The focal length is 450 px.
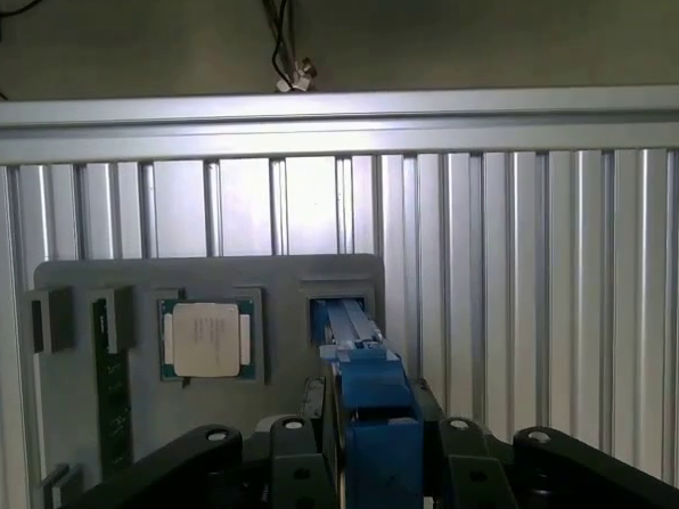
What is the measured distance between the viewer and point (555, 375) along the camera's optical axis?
0.277m

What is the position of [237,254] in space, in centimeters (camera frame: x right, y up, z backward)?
(-6.1, 0.0, -26.8)

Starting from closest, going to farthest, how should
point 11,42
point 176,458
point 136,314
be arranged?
point 176,458, point 136,314, point 11,42

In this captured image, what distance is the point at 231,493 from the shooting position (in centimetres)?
9.6

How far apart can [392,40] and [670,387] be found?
997 mm

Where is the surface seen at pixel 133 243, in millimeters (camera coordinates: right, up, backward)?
(-123, 7, -266)

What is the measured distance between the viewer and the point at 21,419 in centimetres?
26.9

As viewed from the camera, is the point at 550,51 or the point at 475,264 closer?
the point at 475,264

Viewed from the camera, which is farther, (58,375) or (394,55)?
(394,55)

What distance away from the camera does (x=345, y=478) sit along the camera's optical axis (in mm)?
110

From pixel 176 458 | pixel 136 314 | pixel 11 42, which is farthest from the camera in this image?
pixel 11 42

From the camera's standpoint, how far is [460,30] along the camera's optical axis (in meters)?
1.078

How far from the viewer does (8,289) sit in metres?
0.265

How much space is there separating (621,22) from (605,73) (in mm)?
130

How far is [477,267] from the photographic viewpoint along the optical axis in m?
0.274

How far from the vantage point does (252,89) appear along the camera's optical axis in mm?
1078

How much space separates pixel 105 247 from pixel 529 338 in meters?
0.263

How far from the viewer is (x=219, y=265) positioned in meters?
0.262

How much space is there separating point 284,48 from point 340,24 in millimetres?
146

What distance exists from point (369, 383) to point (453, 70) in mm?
1108

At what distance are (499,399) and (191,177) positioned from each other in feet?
0.758

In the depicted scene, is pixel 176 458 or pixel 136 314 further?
pixel 136 314

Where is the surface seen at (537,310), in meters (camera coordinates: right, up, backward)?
(0.121, -0.034, -0.275)
